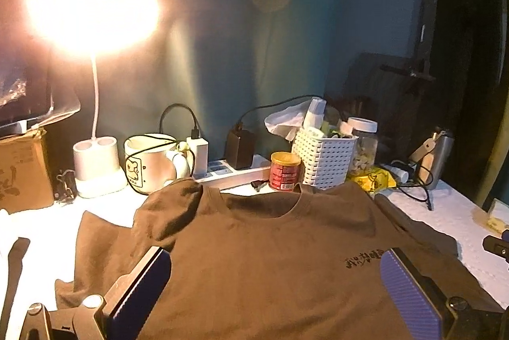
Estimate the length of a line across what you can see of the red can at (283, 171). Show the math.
Real span ≈ 5.5 cm
Edges: (270, 170), (299, 173)
Span in the image = √((299 - 270)² + (173 - 170)²) = 29 px
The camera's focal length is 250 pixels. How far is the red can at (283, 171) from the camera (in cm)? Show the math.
Distance from the camera = focal length · real span / span in the image = 250 · 5.5 / 29 = 47.4 cm
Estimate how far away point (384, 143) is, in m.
0.72
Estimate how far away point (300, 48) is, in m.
0.39
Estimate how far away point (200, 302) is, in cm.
22.1
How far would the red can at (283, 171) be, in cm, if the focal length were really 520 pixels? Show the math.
Distance from the camera = focal length · real span / span in the image = 520 · 5.5 / 29 = 98.6 cm
